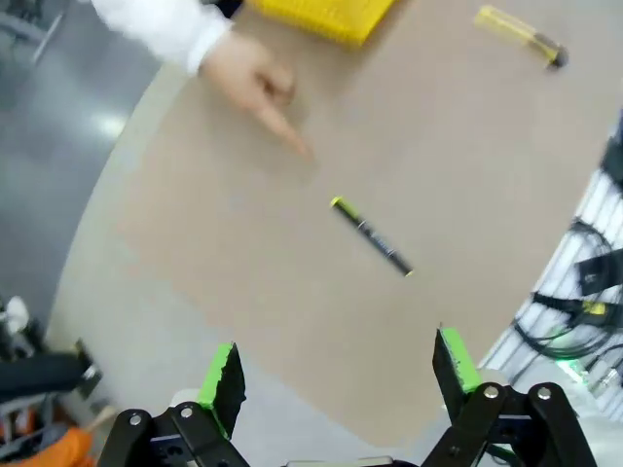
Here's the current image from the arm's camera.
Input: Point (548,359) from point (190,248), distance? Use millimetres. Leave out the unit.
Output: 606
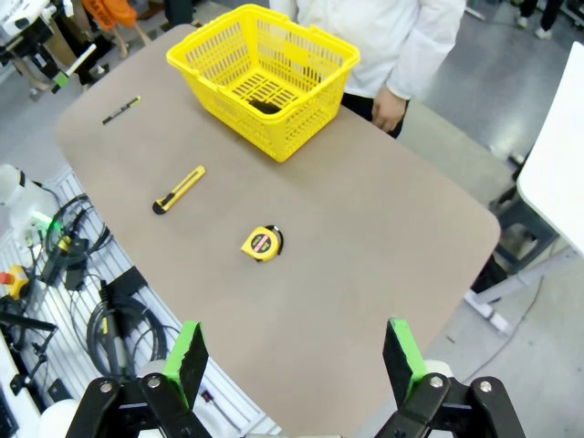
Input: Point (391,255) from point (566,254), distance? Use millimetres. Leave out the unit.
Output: 636
